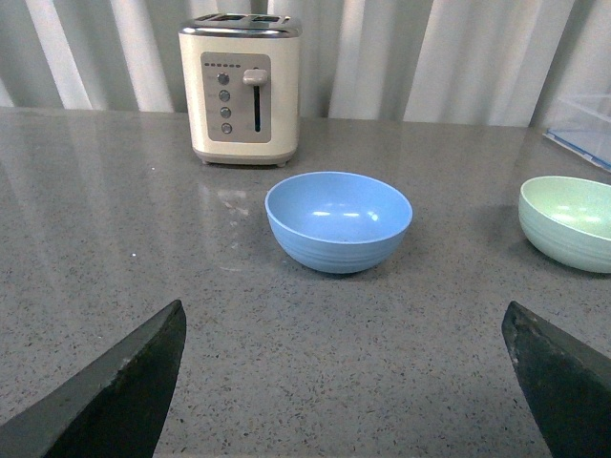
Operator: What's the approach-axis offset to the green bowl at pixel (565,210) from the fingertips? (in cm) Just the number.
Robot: 30.5
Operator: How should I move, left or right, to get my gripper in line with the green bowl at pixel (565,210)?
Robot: right
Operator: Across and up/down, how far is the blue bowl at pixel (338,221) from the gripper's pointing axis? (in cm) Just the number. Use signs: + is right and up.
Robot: 2.8, -12.5
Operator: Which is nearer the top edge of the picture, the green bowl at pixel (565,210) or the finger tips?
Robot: the green bowl at pixel (565,210)
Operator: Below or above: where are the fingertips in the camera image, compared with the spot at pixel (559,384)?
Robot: above
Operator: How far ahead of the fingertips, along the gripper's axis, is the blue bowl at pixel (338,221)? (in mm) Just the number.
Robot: 288
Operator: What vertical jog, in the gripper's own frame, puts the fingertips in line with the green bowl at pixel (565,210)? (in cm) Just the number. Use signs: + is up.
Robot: -12.0
